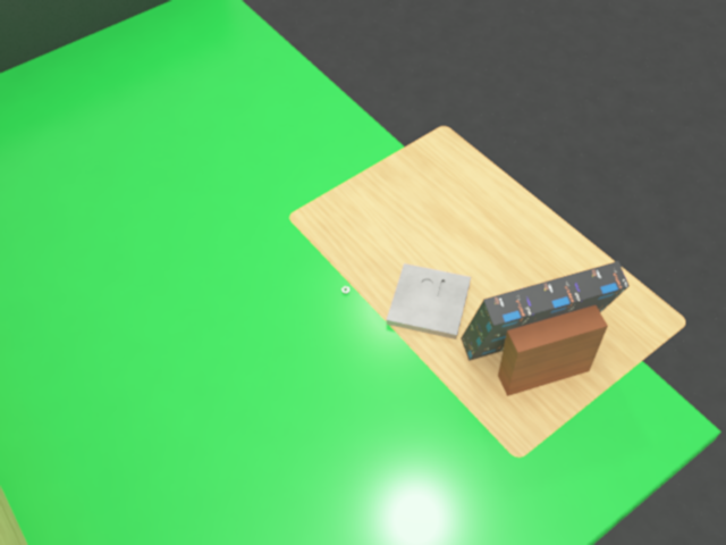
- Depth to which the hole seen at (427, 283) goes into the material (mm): 3 millimeters
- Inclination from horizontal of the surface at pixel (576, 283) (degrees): 16 deg
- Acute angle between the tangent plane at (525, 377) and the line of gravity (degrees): 0 deg
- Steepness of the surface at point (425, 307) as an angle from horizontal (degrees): 0 deg
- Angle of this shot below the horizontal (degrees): 53 deg
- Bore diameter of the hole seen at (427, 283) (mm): 16 millimeters
